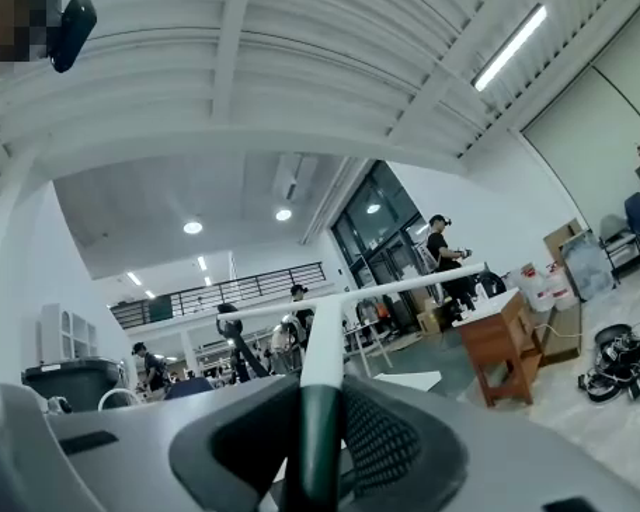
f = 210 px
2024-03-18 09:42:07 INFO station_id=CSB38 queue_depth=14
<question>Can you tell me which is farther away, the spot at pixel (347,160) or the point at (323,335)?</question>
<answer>That would be the spot at pixel (347,160).</answer>
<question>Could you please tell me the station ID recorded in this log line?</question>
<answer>The station ID recorded is CSB38.</answer>
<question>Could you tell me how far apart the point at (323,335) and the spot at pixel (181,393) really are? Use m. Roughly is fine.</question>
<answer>It comes to 1.7 meters.</answer>
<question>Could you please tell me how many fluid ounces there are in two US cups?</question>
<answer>There are 16 US fluid ounces in two US cups.</answer>
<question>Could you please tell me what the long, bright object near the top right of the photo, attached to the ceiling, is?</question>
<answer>It is a long, bright ceiling light.</answer>
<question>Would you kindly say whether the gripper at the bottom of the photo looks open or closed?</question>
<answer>The two dark fingers are spread apart with a gap between them, although a white and green object lies across the view there, so the gripper appears at least partly open.</answer>
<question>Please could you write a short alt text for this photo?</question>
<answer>A tilted wide-angle view of a large white-walled indoor workspace, with several people, a wooden table and a railed upper level.</answer>
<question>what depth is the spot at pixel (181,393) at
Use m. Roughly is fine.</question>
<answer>It's roughly 1.2 meters from the lens.</answer>
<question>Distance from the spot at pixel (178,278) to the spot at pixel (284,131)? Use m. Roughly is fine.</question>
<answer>6.5 meters</answer>
